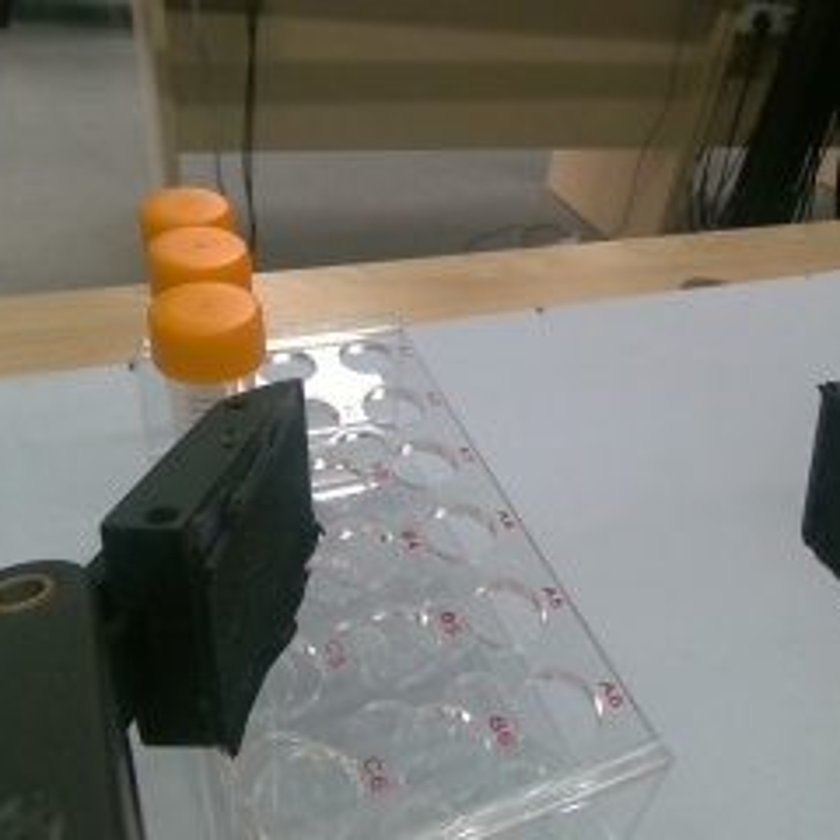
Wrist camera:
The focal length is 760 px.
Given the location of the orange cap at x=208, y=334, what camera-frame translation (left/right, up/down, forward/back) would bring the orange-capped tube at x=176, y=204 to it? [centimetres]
2.1 cm right, then 3.4 cm down, then 3.7 cm back
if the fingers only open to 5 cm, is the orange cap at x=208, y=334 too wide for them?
no
